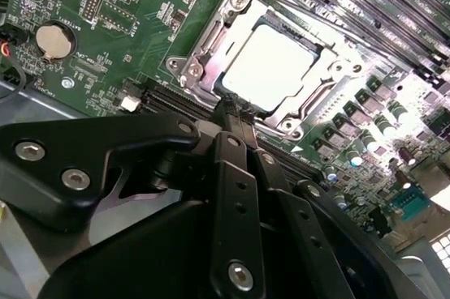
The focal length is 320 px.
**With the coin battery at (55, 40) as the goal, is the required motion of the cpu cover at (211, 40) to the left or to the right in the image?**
Left

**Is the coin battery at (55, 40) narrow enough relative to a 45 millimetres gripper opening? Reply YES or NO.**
YES

